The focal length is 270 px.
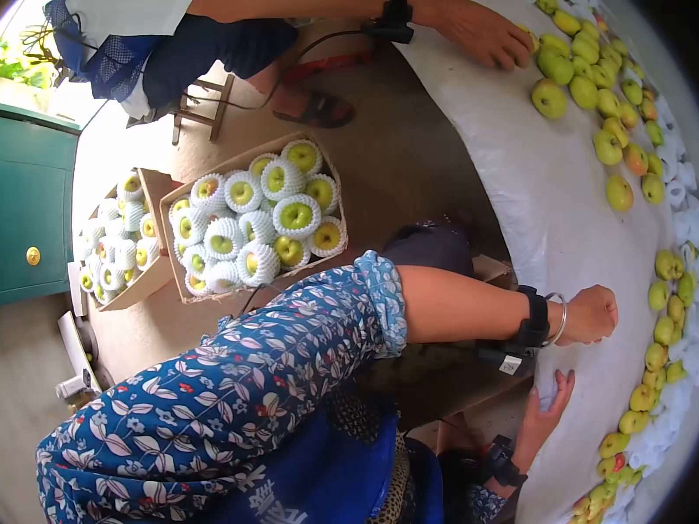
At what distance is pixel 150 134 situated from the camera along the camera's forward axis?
692 millimetres

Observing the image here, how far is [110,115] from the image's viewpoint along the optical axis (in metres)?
0.72

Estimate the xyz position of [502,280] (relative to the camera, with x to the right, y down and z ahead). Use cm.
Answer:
(29.4, 3.2, 45.3)

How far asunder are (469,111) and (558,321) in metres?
0.28

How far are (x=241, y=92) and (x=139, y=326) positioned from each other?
101.6 centimetres

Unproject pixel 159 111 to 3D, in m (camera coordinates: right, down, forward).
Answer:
(-0.531, -0.447, 0.536)

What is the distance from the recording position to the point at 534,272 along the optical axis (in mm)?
295

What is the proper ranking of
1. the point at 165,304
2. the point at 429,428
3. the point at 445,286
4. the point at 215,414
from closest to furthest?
the point at 215,414 → the point at 445,286 → the point at 429,428 → the point at 165,304

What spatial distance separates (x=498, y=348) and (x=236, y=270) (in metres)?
0.46

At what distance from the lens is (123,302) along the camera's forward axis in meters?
0.66

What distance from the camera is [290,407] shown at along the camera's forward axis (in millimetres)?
123

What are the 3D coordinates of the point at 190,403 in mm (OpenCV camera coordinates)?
(-65, 59, 86)

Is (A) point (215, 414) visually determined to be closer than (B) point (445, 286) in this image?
Yes

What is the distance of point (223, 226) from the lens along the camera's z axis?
481 millimetres

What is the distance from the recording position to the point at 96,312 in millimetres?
854

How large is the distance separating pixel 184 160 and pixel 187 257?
1.632 ft

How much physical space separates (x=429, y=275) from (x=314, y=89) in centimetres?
70.7

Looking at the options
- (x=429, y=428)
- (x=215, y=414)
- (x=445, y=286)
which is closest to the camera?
(x=215, y=414)

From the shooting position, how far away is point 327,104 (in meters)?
0.68

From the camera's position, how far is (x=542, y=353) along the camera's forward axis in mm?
298

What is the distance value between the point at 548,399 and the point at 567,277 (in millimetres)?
192
